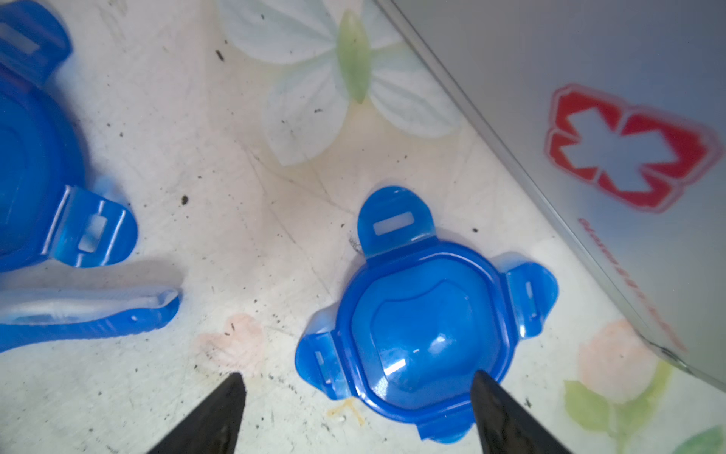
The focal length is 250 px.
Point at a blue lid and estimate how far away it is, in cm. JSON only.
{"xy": [435, 319], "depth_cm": 12.0}
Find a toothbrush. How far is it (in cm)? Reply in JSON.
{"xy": [140, 316], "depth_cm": 11.3}
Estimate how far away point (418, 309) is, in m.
0.12
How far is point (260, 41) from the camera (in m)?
0.11
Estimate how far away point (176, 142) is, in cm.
11.4
